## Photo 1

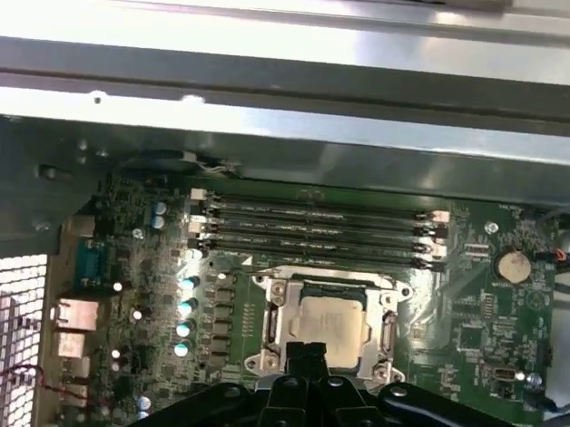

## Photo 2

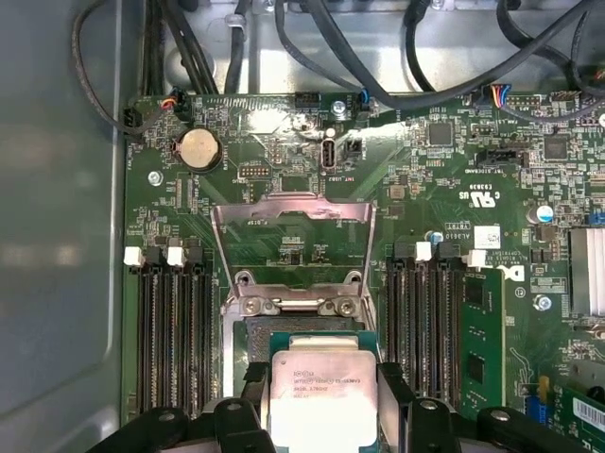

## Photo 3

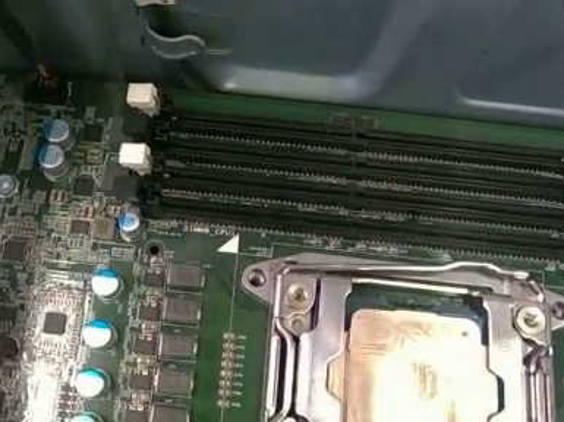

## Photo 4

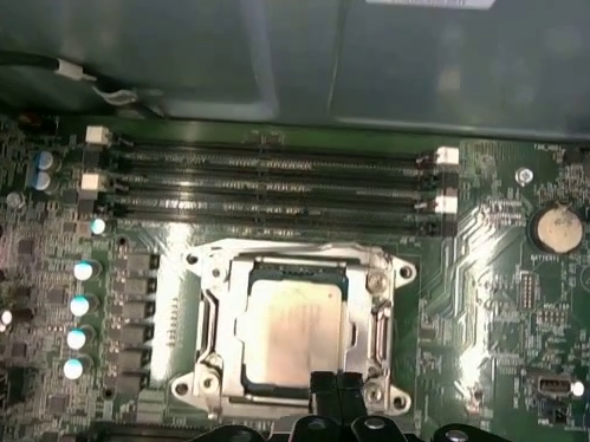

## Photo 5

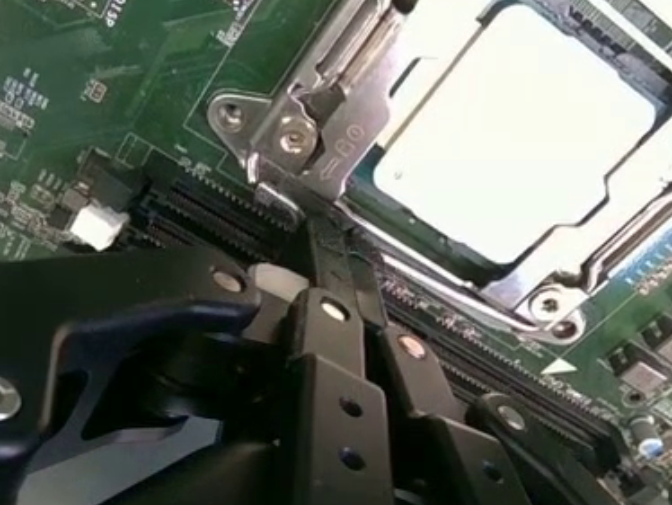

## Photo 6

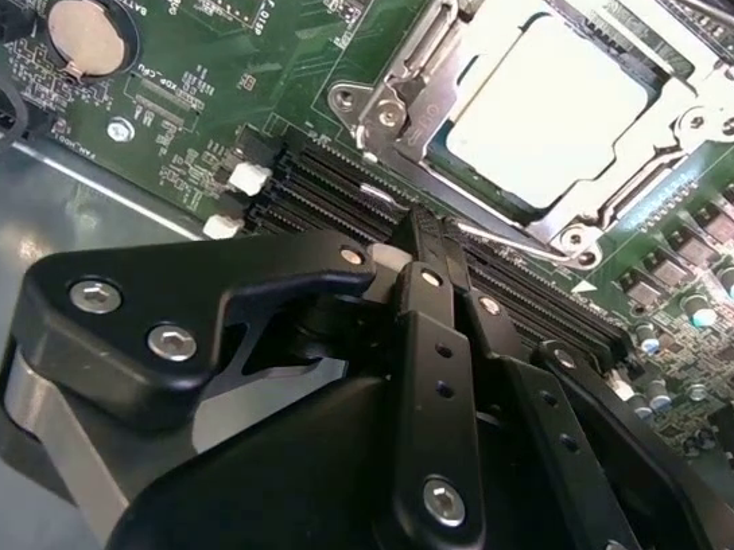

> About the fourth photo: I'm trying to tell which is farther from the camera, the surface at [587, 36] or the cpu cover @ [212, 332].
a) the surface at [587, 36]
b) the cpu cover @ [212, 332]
b) the cpu cover @ [212, 332]
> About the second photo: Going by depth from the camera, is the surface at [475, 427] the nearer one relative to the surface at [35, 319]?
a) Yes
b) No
a) Yes
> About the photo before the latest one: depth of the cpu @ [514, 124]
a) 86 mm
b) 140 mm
b) 140 mm
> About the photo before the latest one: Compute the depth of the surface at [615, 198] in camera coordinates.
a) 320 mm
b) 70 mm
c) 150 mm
c) 150 mm
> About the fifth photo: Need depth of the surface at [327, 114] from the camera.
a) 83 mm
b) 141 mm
b) 141 mm
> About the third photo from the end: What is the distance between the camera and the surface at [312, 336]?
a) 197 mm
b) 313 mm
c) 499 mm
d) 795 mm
a) 197 mm
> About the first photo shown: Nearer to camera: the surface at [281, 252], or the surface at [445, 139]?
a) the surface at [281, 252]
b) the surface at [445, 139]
b) the surface at [445, 139]
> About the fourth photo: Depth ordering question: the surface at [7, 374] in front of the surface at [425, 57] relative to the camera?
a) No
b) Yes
a) No
